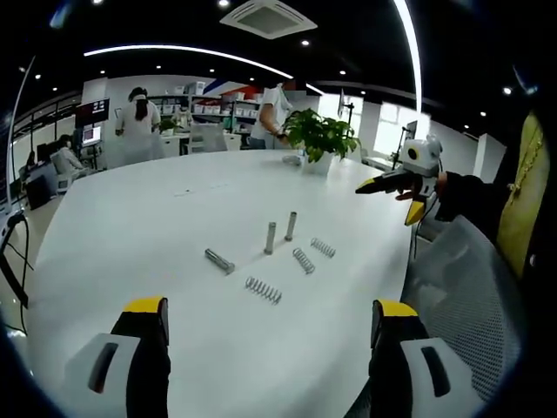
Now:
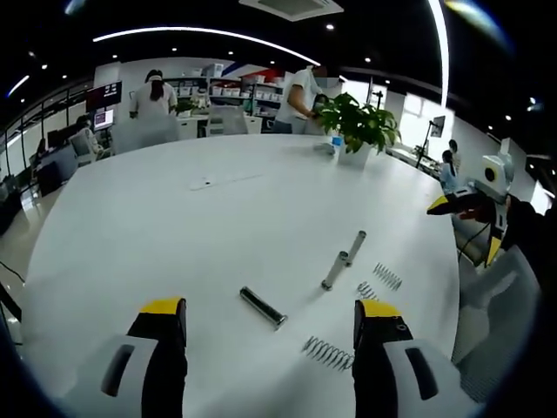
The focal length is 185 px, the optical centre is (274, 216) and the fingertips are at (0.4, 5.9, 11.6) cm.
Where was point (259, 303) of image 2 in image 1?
[217, 258]
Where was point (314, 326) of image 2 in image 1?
[256, 273]
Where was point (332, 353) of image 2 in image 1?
[267, 290]
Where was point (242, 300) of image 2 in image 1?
[206, 258]
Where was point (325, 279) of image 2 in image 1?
[265, 247]
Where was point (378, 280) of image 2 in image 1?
[313, 250]
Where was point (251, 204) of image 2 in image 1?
[221, 204]
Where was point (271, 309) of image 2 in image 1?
[225, 260]
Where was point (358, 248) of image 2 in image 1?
[293, 226]
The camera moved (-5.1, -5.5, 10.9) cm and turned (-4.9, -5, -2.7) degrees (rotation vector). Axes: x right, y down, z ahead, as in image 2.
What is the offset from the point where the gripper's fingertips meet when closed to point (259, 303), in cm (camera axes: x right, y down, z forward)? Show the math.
In image 1: (217, 258)
Lens distortion: too large to triangulate
Depth ≈ 17.9 cm
Right of the camera ≈ -1.6 cm
Down from the camera ≈ 9.1 cm
Offset = (right, down, depth) - fingertips = (-1.6, 9.1, 17.9) - (0.4, 5.9, 11.6) = (-2.0, 3.2, 6.3) cm
If I closed now, would that point be between the fingertips? no
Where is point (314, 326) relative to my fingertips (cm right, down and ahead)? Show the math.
In image 1: (256, 273)
Lens distortion: too large to triangulate
Depth ≈ 17.1 cm
Right of the camera ≈ 4.3 cm
Down from the camera ≈ 11.8 cm
Offset = (right, down, depth) - fingertips = (4.3, 11.8, 17.1) - (0.4, 5.9, 11.6) = (3.9, 5.9, 5.5) cm
If I closed now, would that point be between the fingertips? no
